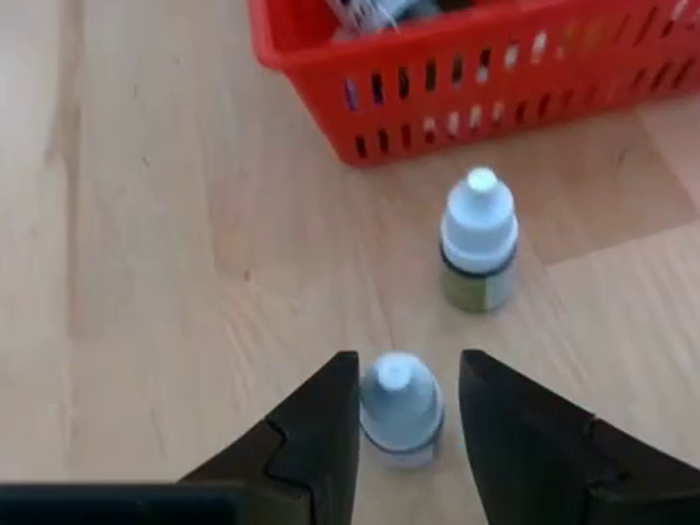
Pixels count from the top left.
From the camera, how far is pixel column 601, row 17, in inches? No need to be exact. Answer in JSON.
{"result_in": 5}

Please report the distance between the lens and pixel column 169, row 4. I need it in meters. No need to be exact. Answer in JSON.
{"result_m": 0.25}

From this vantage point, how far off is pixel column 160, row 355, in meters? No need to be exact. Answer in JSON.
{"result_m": 0.16}

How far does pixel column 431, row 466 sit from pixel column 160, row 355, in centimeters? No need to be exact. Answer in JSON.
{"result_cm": 8}

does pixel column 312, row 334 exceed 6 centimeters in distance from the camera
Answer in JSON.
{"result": true}

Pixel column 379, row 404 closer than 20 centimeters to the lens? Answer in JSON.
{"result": true}

